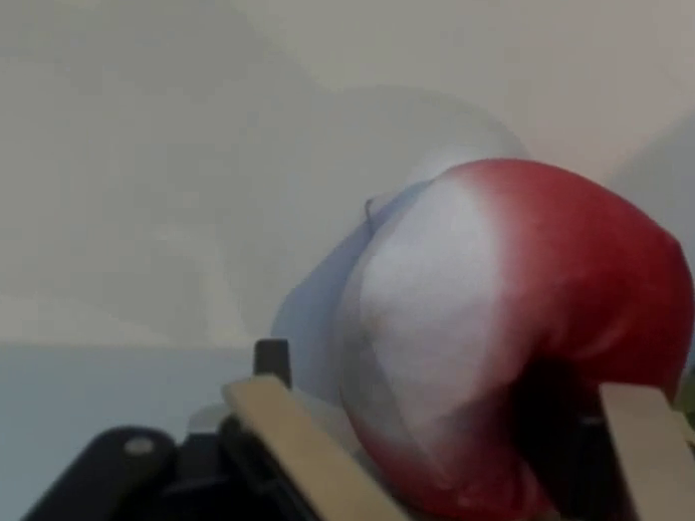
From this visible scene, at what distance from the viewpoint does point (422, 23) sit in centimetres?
17.0

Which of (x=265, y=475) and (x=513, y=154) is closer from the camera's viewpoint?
(x=265, y=475)

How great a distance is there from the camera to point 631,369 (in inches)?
7.18

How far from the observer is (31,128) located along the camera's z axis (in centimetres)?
15.2

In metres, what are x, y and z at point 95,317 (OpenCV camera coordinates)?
(-0.060, 0.014, 0.171)

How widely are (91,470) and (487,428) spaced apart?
10.2cm

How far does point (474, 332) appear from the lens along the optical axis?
171 millimetres

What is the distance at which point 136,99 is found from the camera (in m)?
0.157

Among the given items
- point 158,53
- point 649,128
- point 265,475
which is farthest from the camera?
point 649,128

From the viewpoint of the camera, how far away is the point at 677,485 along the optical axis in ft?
0.347

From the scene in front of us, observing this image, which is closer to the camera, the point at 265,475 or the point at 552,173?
the point at 265,475

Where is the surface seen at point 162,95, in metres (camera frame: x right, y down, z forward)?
(-0.040, -0.036, 0.158)

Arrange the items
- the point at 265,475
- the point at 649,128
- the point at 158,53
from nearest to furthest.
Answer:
the point at 265,475
the point at 158,53
the point at 649,128

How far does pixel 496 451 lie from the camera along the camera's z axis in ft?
0.578

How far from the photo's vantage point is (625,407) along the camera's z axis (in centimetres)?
13.6

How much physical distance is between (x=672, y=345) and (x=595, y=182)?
4.4 centimetres

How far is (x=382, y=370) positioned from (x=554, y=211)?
0.177 feet

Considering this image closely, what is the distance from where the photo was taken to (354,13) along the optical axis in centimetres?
16.4

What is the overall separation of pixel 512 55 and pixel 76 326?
0.396 feet

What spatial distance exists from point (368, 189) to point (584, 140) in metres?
0.056

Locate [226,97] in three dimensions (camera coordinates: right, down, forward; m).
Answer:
(-0.027, -0.036, 0.162)

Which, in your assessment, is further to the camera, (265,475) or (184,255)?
(184,255)

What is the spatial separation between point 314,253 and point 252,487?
8.2 cm
